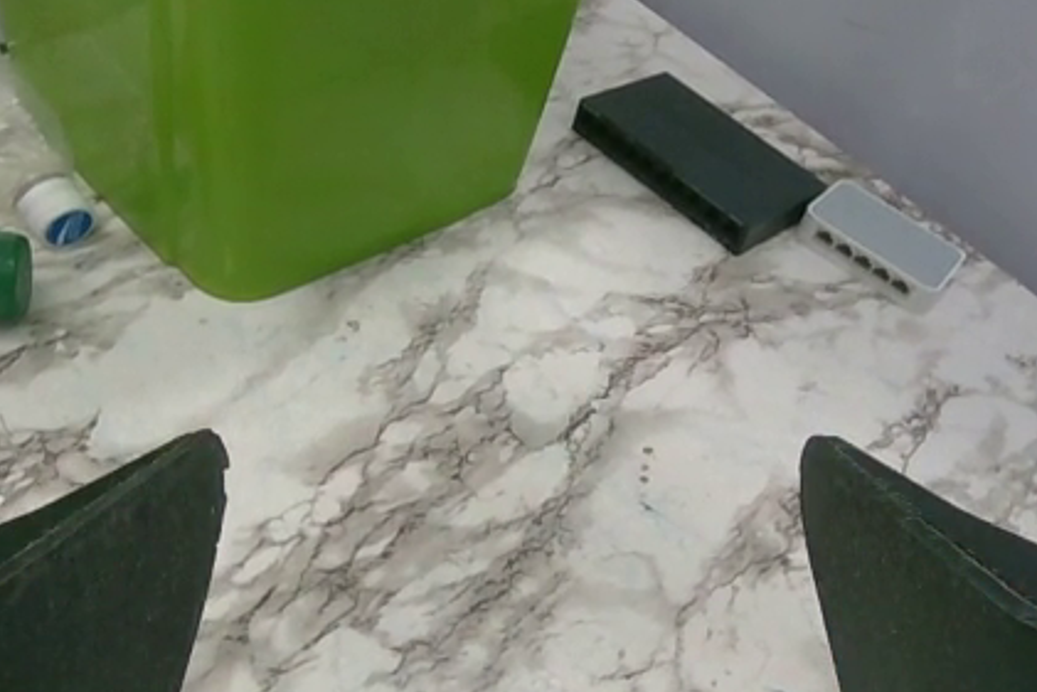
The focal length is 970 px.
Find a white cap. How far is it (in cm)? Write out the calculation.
Pixel: (57, 208)
Edges: (33, 187), (83, 237)
Apparent span = √((83 − 33)² + (237 − 187)²) = 71 px
Physical span ≈ 3.3 cm
Distance from the camera = focal length × physical span / apparent span = 970 × 3.3 / 71 = 45.1 cm
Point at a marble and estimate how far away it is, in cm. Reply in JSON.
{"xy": [511, 663], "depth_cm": 39.7}
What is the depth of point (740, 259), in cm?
63.7
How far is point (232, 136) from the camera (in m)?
0.424
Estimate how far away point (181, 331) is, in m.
0.476
